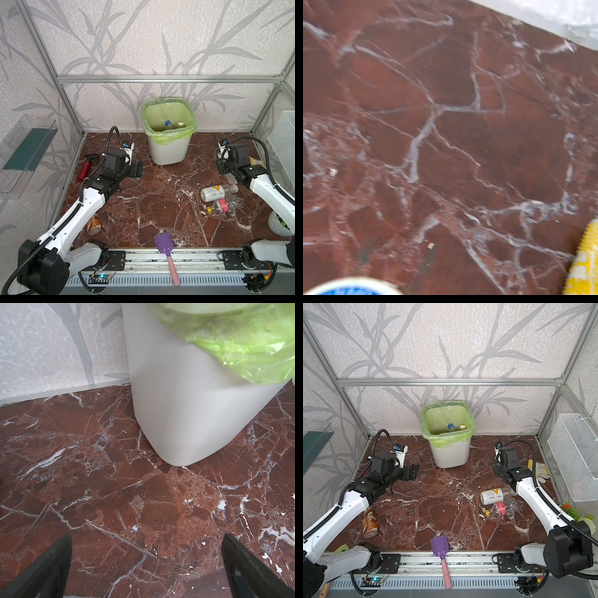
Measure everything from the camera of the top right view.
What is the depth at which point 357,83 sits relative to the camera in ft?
1.077

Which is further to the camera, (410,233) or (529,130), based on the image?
(529,130)

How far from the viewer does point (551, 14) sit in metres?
0.498

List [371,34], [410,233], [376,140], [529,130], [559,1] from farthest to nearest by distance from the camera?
1. [559,1]
2. [529,130]
3. [371,34]
4. [376,140]
5. [410,233]

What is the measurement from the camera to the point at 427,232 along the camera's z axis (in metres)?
0.296

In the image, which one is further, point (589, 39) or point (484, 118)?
point (589, 39)

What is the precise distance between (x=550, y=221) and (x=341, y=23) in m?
0.274

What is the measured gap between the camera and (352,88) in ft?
1.063

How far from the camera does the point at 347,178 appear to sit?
28.7cm

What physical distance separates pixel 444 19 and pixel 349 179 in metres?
0.209

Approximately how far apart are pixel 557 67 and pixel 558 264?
21.6 cm

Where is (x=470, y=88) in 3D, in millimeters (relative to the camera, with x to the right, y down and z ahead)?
(17, -55, 378)

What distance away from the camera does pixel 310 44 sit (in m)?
0.325

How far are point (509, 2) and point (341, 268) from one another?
0.373 meters

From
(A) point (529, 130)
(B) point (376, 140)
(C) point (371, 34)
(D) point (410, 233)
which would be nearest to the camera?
(D) point (410, 233)

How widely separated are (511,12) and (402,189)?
0.871 feet

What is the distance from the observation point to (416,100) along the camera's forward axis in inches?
13.62

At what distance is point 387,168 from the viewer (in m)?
0.305

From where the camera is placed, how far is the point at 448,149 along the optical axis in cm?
33.8

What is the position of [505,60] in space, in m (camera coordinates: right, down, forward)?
(0.056, -0.088, 0.414)

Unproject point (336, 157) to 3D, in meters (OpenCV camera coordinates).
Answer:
(-0.100, 0.009, 0.291)

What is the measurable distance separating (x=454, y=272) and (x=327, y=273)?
0.347 feet
